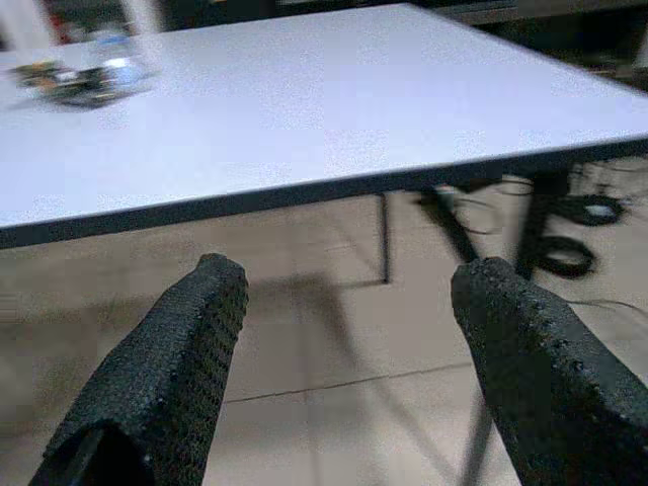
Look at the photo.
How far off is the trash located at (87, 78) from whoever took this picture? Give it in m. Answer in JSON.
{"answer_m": 0.450}
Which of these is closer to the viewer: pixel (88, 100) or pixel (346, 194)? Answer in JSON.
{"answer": "pixel (346, 194)"}
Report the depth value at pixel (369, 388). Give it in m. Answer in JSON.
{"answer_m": 0.931}
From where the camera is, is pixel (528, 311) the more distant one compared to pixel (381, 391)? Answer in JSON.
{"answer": false}
